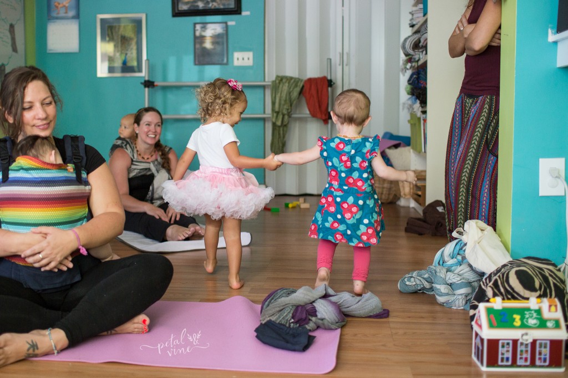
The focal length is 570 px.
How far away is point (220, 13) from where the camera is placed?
16.7 ft

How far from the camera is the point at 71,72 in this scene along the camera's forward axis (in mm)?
5223

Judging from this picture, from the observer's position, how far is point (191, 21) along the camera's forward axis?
16.8ft

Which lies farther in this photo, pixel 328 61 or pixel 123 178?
pixel 328 61

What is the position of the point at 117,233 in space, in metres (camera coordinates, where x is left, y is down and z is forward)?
(0.47, 0.12, 1.61)

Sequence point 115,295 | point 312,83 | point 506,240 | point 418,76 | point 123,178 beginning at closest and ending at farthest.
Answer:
point 115,295 → point 506,240 → point 123,178 → point 418,76 → point 312,83

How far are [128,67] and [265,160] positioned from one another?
3542mm

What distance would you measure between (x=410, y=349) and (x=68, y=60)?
15.3 ft

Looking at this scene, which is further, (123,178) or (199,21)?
(199,21)

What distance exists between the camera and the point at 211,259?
2316mm

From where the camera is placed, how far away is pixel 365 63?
509cm

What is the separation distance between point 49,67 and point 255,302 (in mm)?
4185

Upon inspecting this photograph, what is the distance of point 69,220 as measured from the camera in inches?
60.9

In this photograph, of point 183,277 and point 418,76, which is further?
point 418,76

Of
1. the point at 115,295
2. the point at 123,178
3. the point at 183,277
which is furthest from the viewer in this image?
the point at 123,178

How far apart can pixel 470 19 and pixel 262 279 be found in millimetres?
1239

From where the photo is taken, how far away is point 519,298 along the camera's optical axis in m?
1.50

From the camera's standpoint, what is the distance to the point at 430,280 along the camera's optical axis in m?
2.00

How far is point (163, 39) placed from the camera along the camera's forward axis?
5152 mm

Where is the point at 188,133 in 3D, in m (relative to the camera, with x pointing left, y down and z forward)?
(0.86, -0.50, 5.16)

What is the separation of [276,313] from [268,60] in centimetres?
383

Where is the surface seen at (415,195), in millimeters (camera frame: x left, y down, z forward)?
(-945, 50, 4090)

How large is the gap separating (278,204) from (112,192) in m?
3.05
